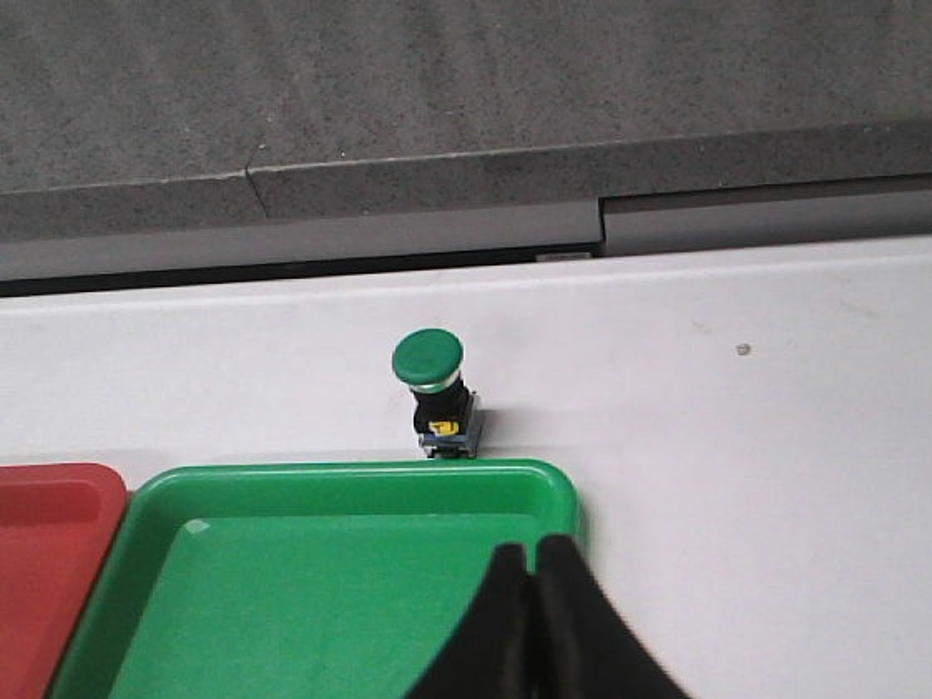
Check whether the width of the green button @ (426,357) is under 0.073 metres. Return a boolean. True
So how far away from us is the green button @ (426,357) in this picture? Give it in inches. About 16.8 inches
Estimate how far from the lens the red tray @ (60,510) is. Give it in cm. About 47.6 centimetres
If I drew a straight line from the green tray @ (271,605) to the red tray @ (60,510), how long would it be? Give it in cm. About 15.0 centimetres
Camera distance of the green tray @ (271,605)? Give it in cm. About 42.9 centimetres
